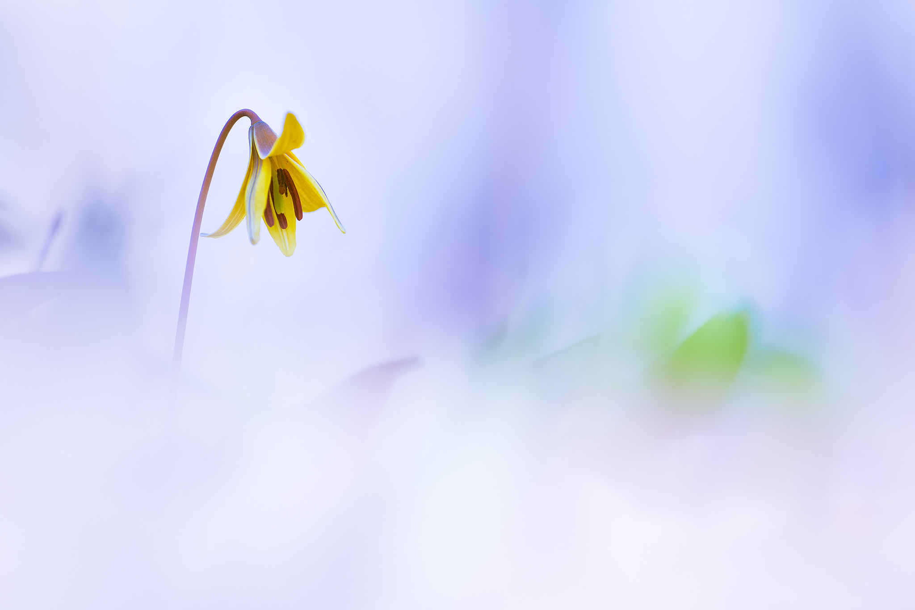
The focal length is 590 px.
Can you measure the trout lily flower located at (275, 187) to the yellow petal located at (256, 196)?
Approximately 1.3 cm.
